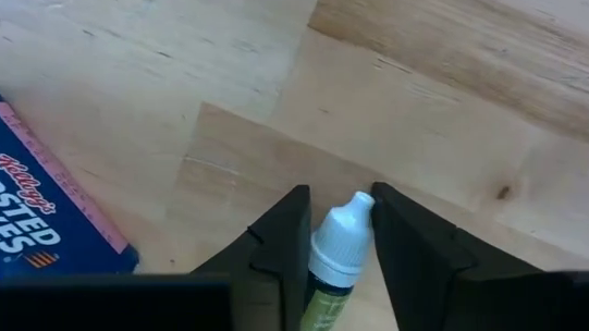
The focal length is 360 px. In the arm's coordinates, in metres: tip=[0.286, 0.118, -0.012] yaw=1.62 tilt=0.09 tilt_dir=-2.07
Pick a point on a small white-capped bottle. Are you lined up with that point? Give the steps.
Small white-capped bottle: at (339, 245)
Where the gripper would land: (349, 203)
Gap right in the picture: about -0.003 m
Gap up in the picture: about -0.005 m
Picture right, in the arm's axes = (cos(yaw), sin(yaw)) = (cos(1.62), sin(1.62)) = (-0.049, 0.999)
Picture up, in the arm's axes = (-sin(yaw), cos(yaw)) = (-0.999, -0.049)
Move = gap right * picture right + gap up * picture up = -0.003 * (-0.049, 0.999) + (-0.005) * (-0.999, -0.049) = (0.005, -0.003) m
Goal = tip + move = (0.286, 0.118) + (0.005, -0.003) = (0.291, 0.115) m
Length of the move = sqrt(0.005^2 + (-0.003)^2) = 0.006 m
Lined up (within 0.02 m)? 0.006 < 0.02, so yes
